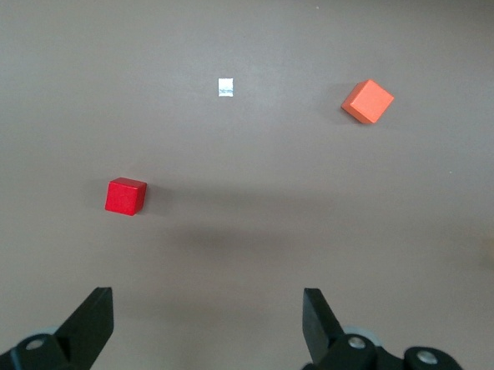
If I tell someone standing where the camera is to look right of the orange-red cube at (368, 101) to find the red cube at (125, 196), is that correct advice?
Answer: No
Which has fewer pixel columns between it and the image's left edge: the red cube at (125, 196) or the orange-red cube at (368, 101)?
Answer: The red cube
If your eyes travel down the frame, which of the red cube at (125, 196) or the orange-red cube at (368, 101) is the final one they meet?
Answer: The red cube
